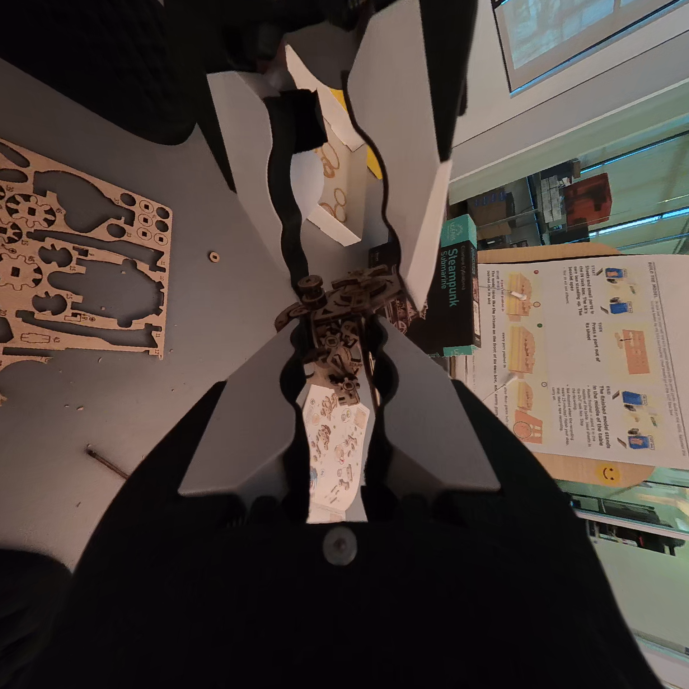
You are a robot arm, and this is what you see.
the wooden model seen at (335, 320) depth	14 centimetres.
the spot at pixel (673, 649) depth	248 centimetres.
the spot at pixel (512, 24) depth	221 centimetres.
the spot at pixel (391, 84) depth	9 centimetres.
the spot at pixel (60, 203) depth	20 centimetres.
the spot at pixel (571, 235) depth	323 centimetres.
